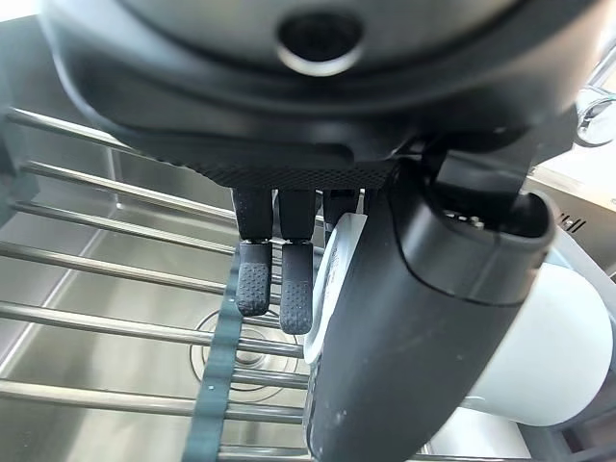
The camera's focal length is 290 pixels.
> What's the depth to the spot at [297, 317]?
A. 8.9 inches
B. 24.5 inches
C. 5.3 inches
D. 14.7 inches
C
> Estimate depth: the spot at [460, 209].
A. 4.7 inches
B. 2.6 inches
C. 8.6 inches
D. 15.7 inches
B
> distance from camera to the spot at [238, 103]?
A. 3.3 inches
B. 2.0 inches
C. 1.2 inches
B
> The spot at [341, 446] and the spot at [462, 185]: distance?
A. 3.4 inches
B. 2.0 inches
A
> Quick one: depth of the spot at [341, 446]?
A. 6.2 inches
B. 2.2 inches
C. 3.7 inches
C
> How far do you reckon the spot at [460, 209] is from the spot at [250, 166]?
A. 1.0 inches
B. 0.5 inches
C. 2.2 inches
C
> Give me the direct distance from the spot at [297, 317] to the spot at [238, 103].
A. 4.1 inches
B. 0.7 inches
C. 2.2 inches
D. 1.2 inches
A
